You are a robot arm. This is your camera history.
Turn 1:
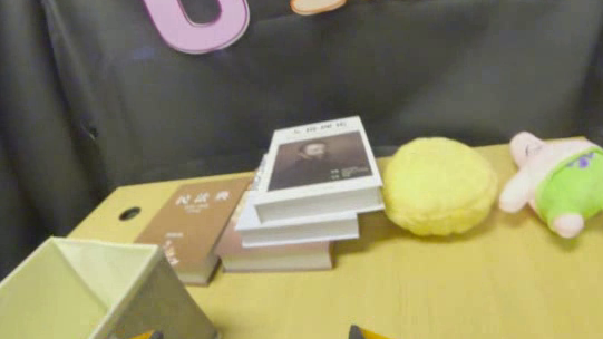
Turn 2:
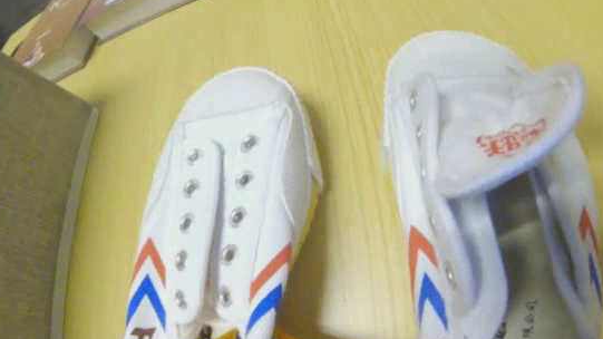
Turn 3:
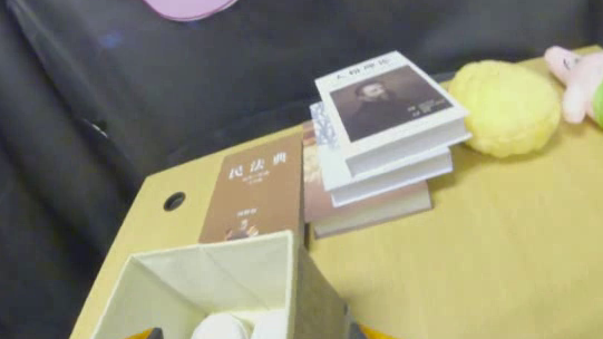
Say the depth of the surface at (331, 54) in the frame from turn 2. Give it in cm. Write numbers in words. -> Twenty-four centimetres
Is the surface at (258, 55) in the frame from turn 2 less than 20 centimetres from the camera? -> No
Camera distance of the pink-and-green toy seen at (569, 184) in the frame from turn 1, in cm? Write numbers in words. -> Thirty-nine centimetres
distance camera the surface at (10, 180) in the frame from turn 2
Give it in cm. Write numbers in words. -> Twenty centimetres
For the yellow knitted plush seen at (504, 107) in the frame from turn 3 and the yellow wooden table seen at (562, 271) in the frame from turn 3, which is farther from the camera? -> The yellow knitted plush
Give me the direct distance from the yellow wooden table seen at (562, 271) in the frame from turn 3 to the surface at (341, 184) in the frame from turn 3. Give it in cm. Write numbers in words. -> Thirty centimetres
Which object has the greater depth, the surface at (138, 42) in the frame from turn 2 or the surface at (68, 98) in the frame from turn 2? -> The surface at (138, 42) in the frame from turn 2
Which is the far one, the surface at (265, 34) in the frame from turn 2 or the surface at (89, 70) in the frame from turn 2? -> The surface at (89, 70) in the frame from turn 2
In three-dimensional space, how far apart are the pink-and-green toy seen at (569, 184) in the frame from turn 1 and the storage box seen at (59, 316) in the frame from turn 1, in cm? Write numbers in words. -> Sixty-nine centimetres
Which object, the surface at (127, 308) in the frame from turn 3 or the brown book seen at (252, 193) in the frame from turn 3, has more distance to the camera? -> The brown book seen at (252, 193) in the frame from turn 3
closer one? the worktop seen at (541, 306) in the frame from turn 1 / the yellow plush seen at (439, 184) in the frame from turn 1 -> The worktop
